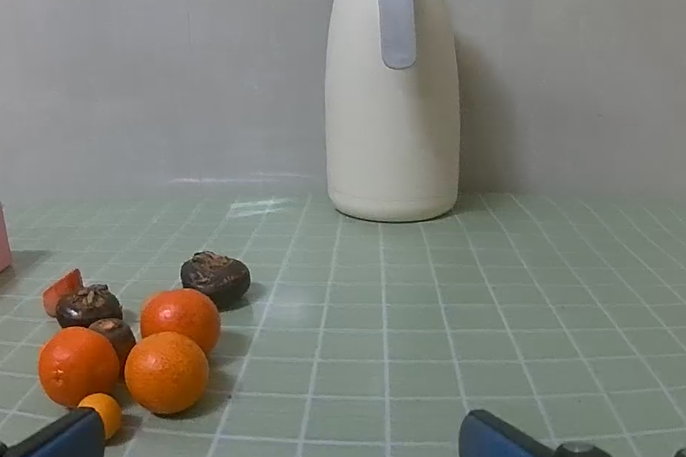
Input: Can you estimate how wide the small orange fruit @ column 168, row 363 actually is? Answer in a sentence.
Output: That'd be about 3.8 cm.
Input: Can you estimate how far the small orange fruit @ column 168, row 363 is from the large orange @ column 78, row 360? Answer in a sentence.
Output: It's about 4.5 cm.
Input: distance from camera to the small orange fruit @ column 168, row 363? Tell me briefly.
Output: Depth: 24.0 cm.
